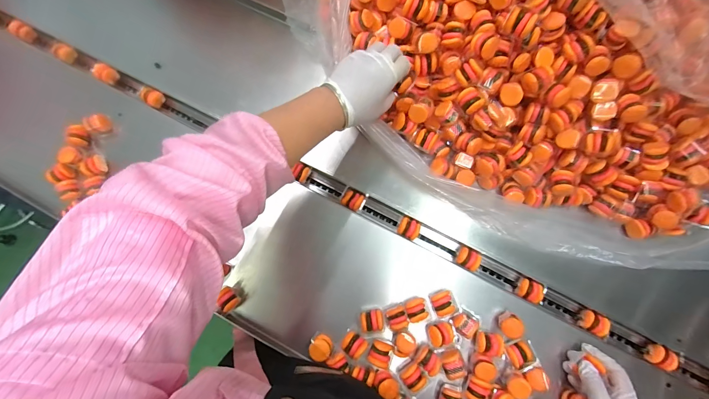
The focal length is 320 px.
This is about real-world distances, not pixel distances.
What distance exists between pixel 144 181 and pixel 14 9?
90.4cm

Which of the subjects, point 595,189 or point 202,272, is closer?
point 202,272

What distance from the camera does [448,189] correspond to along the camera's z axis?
518 millimetres

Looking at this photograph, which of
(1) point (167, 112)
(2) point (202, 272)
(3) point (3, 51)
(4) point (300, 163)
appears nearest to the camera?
(2) point (202, 272)

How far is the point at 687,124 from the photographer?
45.1 cm

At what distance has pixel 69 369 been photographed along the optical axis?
17.1 cm

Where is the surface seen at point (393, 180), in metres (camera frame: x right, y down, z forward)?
(0.064, -0.031, 0.526)

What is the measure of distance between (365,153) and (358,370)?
1.088 ft

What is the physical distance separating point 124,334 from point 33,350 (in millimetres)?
40

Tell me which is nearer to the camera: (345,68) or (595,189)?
(345,68)

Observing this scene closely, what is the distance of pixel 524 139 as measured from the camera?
0.47 m

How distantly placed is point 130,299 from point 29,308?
5.1 centimetres

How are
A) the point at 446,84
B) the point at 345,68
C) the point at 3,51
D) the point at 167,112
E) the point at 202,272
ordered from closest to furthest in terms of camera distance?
the point at 202,272 < the point at 345,68 < the point at 446,84 < the point at 167,112 < the point at 3,51

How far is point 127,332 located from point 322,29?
19.75 inches

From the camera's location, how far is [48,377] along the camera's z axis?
164 mm

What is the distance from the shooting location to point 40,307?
0.20 meters

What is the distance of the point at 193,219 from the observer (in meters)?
0.26

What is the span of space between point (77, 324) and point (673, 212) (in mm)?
663

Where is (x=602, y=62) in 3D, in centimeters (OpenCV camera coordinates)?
(32.8, -18.1, 42.3)

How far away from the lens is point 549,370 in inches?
18.35

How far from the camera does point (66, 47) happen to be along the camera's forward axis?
1.909 ft

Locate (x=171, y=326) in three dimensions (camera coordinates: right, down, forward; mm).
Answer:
(-130, 90, 227)

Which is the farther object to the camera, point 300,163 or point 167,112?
point 167,112
